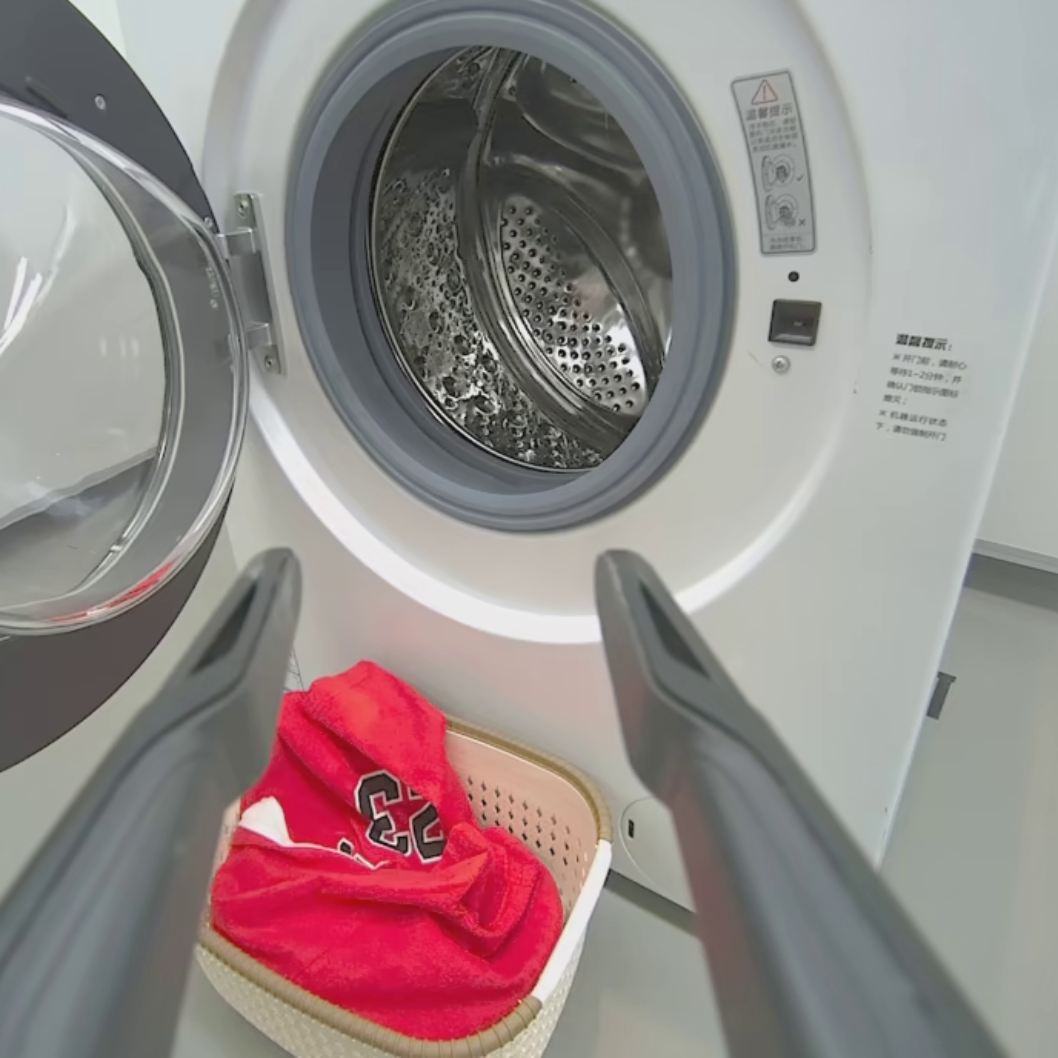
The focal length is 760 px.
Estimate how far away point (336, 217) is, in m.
0.56
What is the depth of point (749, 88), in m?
0.34
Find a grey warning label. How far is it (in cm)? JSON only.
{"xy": [769, 109], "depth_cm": 34.4}
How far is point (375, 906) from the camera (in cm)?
54.6
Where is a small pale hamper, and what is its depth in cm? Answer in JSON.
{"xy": [537, 798], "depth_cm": 58.0}
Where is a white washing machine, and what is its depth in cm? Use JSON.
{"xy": [572, 291], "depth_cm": 83.3}
